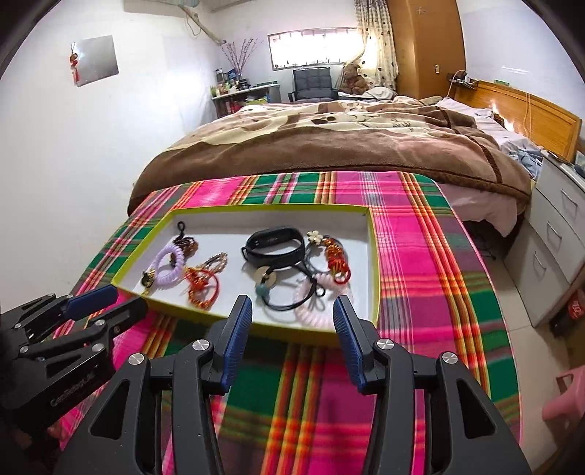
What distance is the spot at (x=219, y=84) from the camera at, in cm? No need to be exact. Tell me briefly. The distance between the lens and the spot at (x=219, y=84) is 219 centimetres.
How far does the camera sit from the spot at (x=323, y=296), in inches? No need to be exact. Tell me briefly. The z-distance from the camera to the spot at (x=323, y=296) is 8 inches.
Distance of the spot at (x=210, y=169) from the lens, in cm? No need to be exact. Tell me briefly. Measured from the camera, the spot at (x=210, y=169) is 70 centimetres away.
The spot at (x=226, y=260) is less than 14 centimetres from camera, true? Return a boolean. false
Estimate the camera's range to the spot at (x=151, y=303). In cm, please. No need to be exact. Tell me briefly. The distance from the camera to the spot at (x=151, y=303) is 19 centimetres.
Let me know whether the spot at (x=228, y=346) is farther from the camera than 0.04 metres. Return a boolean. true
